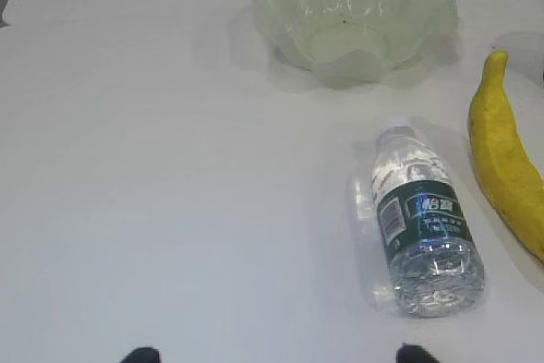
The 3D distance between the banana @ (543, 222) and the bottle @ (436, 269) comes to 11 centimeters.
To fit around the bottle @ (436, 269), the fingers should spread 6 centimeters.
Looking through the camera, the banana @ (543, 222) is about 39 centimeters away.
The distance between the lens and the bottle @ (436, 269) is 35 centimeters.
